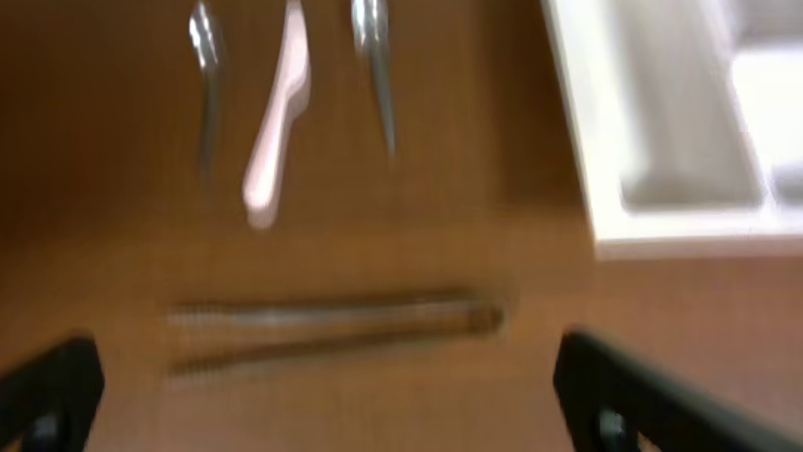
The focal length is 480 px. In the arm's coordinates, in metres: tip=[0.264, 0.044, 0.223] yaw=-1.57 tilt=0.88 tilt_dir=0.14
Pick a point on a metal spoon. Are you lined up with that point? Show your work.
Metal spoon: pixel (203, 24)
Going straight down, the gripper lands at: (389, 384)
Gap right in the picture ≈ -0.156 m
Gap up in the picture ≈ 0.305 m
Picture right, in the arm's axes = (cos(yaw), sin(yaw)) = (cos(-1.57), sin(-1.57)) = (0.001, -1.000)
Picture up, in the arm's axes = (-sin(yaw), cos(yaw)) = (1.000, 0.001)
Move = gap right × picture right + gap up × picture up = -0.156 × (0.001, -1.000) + 0.305 × (1.000, 0.001) = (0.305, 0.156) m
Goal = tip + move = (0.264, 0.044) + (0.305, 0.156) = (0.569, 0.200) m
Distance to move = √(0.305² + 0.156²) = 0.343 m
Lined up (within 0.02 m)? 0.343 ≥ 0.02, so no
